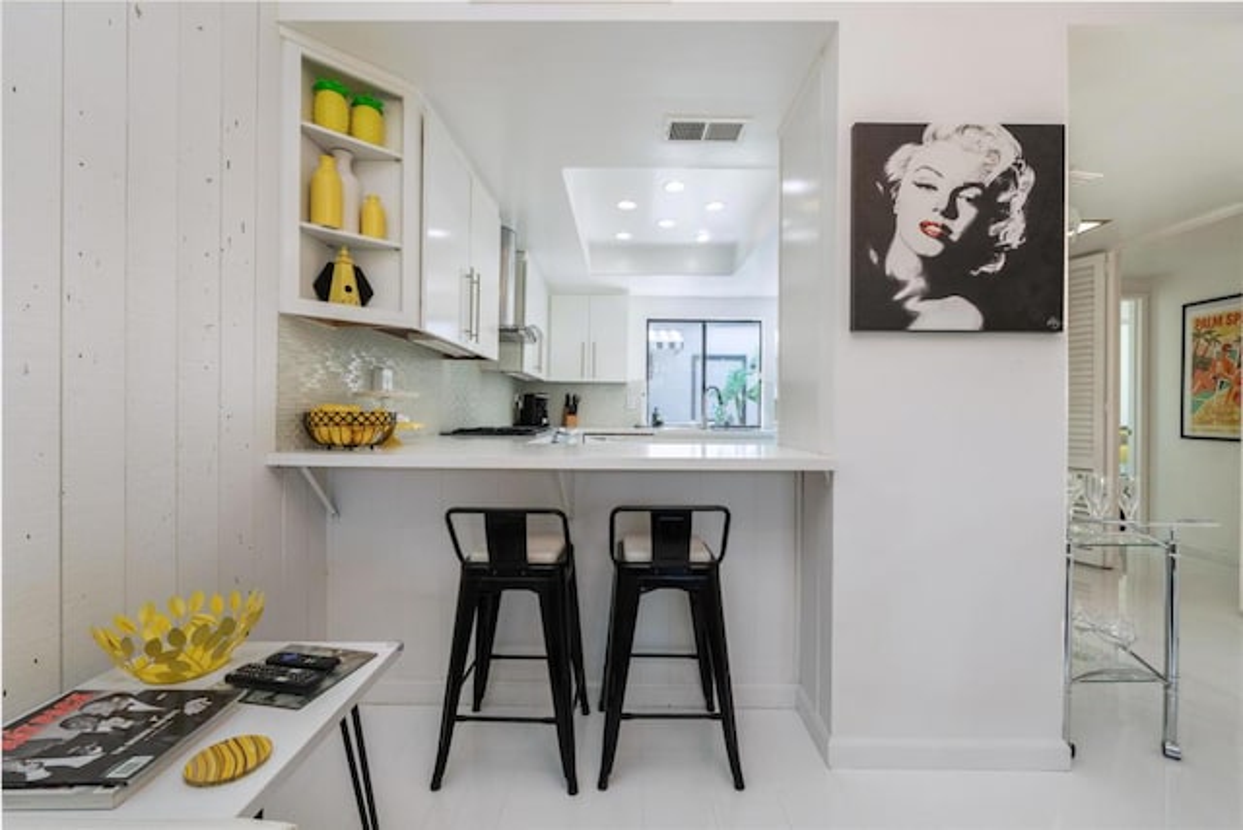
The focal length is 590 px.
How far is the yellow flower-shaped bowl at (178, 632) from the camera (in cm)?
108.7
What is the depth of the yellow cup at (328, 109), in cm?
194.7
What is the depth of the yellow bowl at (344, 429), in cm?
183.8
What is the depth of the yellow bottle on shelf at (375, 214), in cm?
208.8
